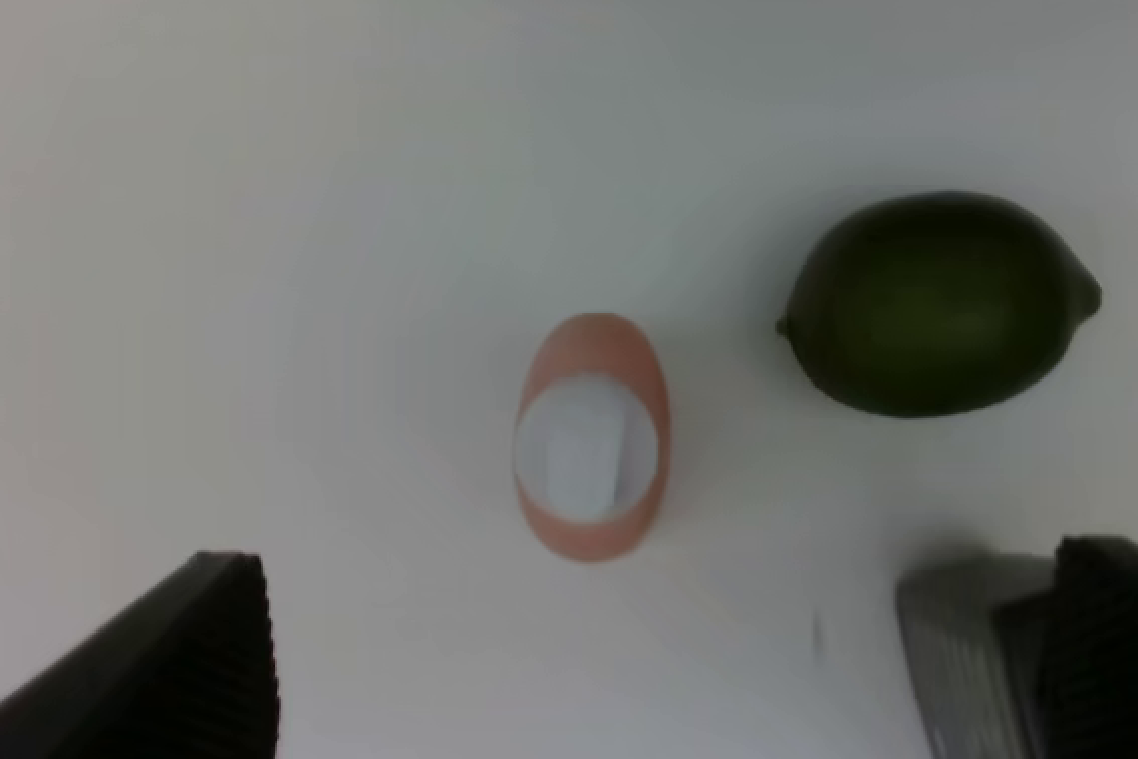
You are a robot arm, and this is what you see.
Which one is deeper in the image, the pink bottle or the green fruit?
the green fruit
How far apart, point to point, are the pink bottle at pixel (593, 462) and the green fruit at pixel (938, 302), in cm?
11.0 centimeters
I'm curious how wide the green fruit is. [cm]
6.8 centimeters
